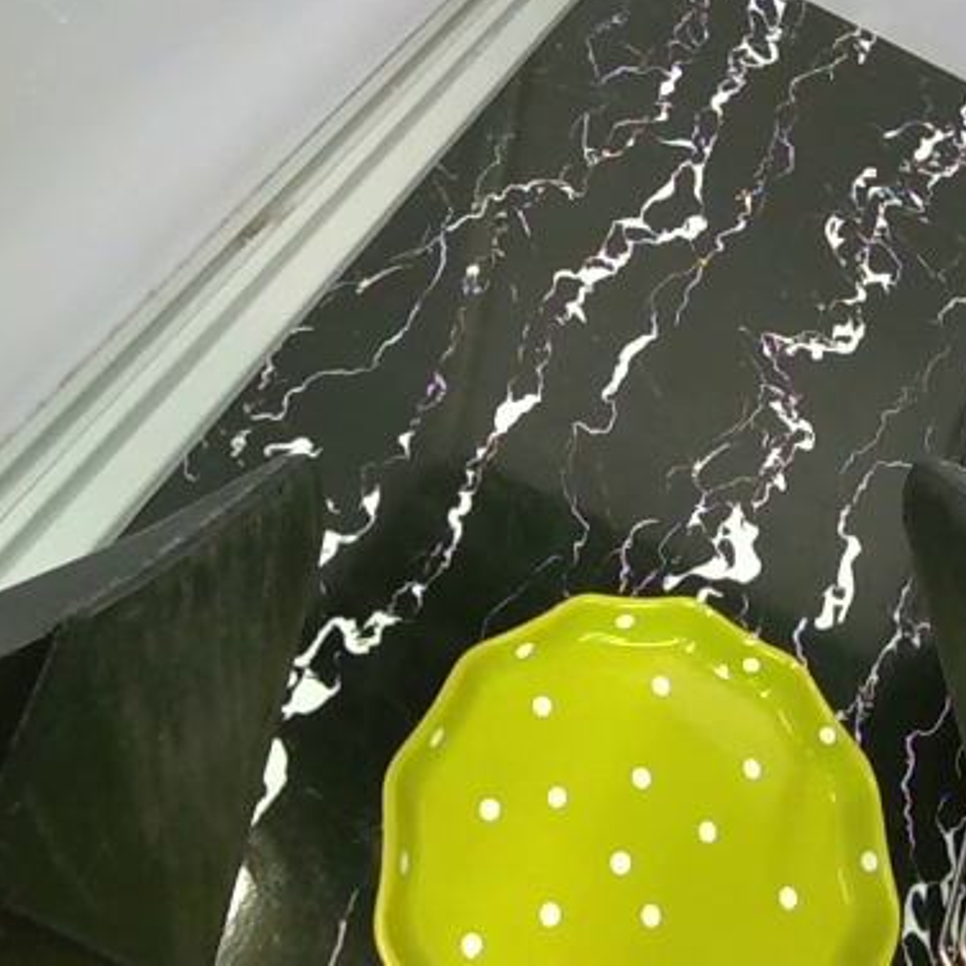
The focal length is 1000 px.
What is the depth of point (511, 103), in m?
0.59
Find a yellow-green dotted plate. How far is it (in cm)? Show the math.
Position in the image: (626, 785)
Opposite edges: (385, 781), (875, 781)
Apparent span = 875 - 385 = 490 px
Actual span ~ 19.0 cm
Depth = focal length * actual span / apparent span = 1000 * 19.0 / 490 = 38.8 cm
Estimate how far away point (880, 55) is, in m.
0.70
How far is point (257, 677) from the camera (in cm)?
12.1
